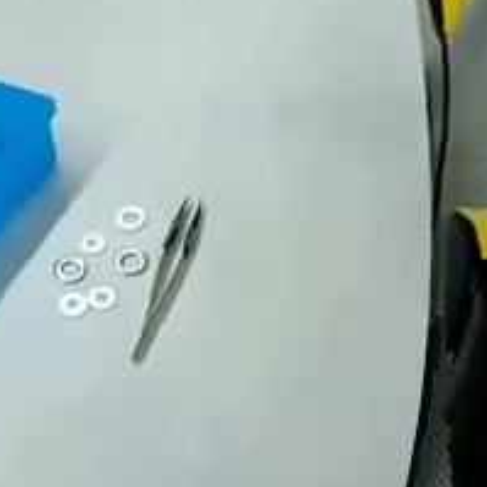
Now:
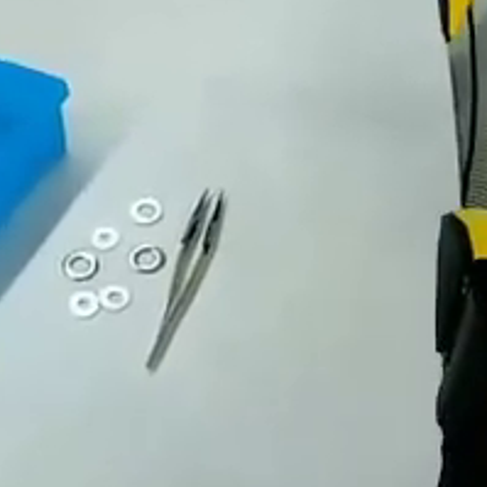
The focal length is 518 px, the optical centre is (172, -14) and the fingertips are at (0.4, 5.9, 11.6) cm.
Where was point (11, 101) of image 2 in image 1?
[3, 119]
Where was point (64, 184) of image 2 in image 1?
[56, 196]
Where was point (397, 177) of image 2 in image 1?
[379, 183]
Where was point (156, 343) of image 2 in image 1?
[140, 340]
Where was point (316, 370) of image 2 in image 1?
[293, 366]
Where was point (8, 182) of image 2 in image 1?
[2, 195]
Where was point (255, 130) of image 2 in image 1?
[236, 141]
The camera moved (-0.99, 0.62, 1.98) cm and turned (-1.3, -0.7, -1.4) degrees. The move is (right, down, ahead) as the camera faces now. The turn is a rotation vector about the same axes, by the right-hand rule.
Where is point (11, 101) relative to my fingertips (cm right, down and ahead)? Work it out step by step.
Match in image 1: (3, 119)
Lens distortion: too large to triangulate
Depth ≈ 33.6 cm
Right of the camera ≈ -11.0 cm
Down from the camera ≈ 7.9 cm
From the fingertips = (right, down, depth) − fingertips = (-11.0, 7.9, 33.6) − (0.4, 5.9, 11.6) = (-11.4, 2.0, 22.0) cm
Would the fingertips close on that exact spot? no
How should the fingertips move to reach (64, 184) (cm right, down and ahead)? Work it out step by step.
Match in image 1: (56, 196)
Lens distortion: too large to triangulate
Depth ≈ 30.0 cm
Right of the camera ≈ -6.7 cm
Down from the camera ≈ 12.3 cm
From the fingertips = (right, down, depth) − fingertips = (-6.7, 12.3, 30.0) − (0.4, 5.9, 11.6) = (-7.1, 6.4, 18.4) cm
Would the fingertips close on that exact spot? no
